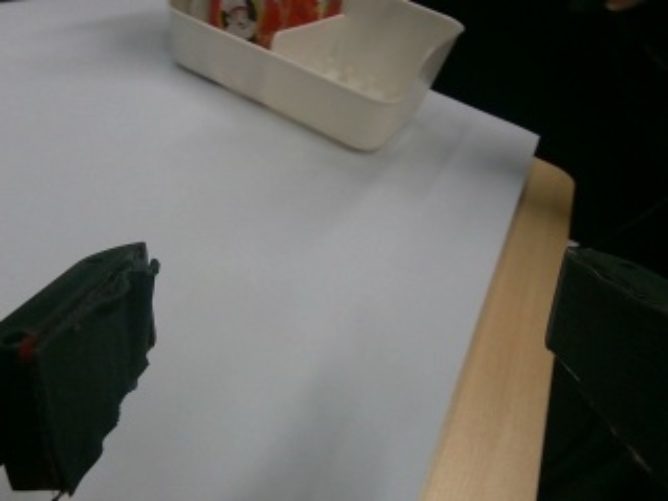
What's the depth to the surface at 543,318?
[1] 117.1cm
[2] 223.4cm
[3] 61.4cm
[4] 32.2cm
4
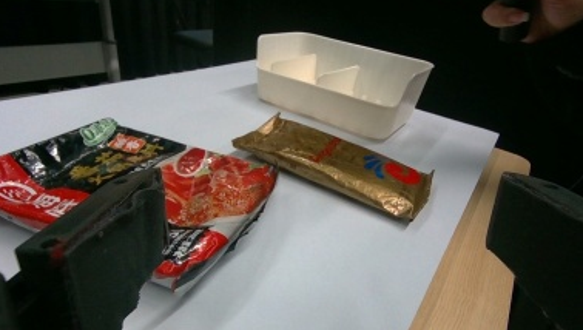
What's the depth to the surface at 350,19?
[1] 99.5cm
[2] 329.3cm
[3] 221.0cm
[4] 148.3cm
1
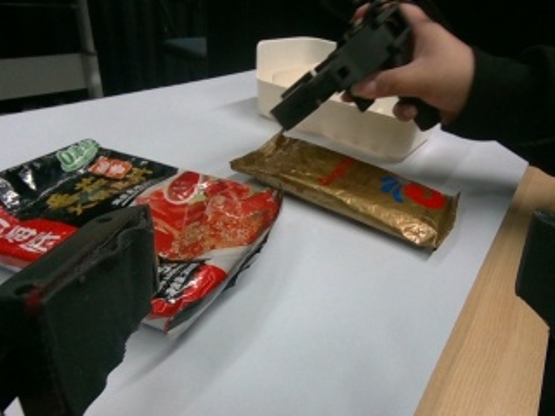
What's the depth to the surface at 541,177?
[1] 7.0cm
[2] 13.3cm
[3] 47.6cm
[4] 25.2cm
3
